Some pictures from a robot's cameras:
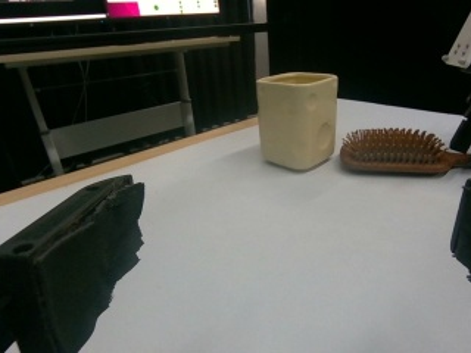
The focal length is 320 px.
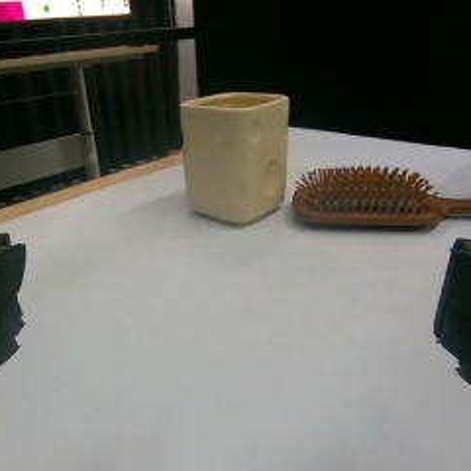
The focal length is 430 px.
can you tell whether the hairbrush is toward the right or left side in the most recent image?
right
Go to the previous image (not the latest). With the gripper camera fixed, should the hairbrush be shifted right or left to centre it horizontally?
left
